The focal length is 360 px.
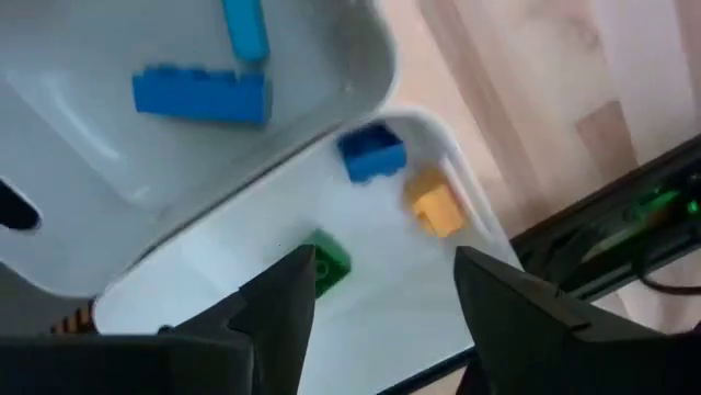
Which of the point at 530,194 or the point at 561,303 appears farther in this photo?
the point at 530,194

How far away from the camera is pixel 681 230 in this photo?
24.7 centimetres

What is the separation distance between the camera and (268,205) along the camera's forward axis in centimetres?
23.6

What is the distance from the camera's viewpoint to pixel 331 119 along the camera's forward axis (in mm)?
203

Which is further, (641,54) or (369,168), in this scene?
(641,54)

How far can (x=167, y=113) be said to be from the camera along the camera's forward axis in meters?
0.177

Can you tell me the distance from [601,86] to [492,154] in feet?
0.260

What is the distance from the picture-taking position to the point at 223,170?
224 millimetres

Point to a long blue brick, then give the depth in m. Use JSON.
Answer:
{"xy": [202, 93], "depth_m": 0.176}

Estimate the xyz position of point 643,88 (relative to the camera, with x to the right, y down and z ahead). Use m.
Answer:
(0.185, -0.072, 0.229)

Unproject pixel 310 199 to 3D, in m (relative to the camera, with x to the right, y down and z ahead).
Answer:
(-0.032, 0.000, 0.236)

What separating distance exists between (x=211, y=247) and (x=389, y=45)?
0.181 m

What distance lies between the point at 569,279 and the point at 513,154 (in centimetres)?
10.9

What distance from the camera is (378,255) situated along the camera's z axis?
10.09 inches

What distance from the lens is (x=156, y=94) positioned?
0.174 meters

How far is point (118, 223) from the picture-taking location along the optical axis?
20.7cm

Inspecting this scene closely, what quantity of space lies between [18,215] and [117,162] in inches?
2.32
